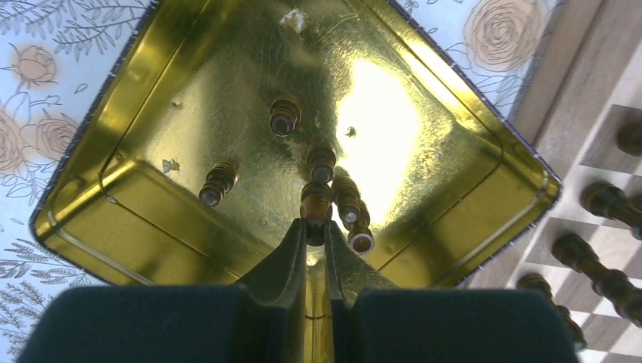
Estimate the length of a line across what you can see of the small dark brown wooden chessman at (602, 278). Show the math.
Actual span ≈ 1.3 cm
Edges: (593, 289), (611, 269)
Span in the image = √((611 − 593)² + (289 − 269)²) = 27 px
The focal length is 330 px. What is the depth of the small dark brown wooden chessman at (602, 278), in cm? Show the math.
Distance from the camera = focal length × actual span ÷ span in the image = 330 × 1.3 ÷ 27 = 15.9 cm
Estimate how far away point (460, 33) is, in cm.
15.7
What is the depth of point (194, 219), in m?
0.20
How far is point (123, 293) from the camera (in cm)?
3.3
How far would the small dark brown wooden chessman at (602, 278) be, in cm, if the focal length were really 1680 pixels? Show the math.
Distance from the camera = focal length × actual span ÷ span in the image = 1680 × 1.3 ÷ 27 = 80.9 cm
